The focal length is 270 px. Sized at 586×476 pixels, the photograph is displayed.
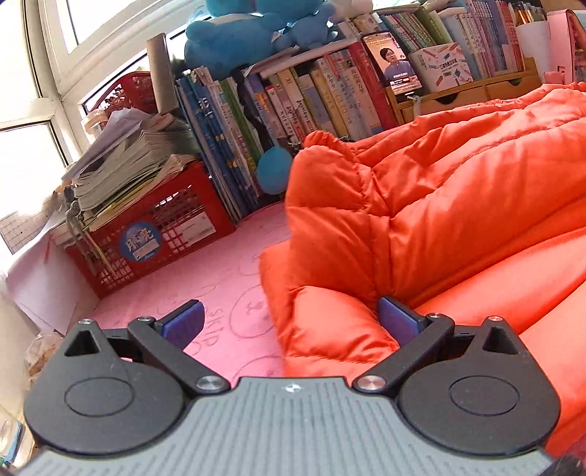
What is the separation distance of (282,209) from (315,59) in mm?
292

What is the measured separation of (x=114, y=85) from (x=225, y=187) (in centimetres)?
30.0

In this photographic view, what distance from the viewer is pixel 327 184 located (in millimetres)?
159

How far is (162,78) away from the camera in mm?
369

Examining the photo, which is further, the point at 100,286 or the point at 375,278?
the point at 100,286

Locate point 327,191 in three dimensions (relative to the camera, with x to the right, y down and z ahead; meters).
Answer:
(0.021, -0.027, 0.159)

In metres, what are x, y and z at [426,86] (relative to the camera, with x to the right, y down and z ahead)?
(0.267, -0.302, 0.438)

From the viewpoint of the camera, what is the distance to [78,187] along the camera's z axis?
15.30 inches

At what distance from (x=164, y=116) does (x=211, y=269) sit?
0.887 feet

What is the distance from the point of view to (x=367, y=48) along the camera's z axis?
430 mm

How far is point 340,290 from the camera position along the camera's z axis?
144 mm

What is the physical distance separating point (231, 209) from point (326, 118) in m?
0.25

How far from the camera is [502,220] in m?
0.12

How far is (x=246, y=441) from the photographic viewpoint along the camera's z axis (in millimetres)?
41

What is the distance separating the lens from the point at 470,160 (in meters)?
0.14

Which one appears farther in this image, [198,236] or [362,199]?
[198,236]

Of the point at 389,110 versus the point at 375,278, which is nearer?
the point at 375,278

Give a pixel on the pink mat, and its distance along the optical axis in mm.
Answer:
(205, 278), 345 mm

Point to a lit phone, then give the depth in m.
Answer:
[396, 66], 0.431 m

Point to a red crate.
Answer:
(157, 234)

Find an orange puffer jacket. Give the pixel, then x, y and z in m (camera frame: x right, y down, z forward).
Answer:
(439, 204), at (0.081, -0.018, 0.135)
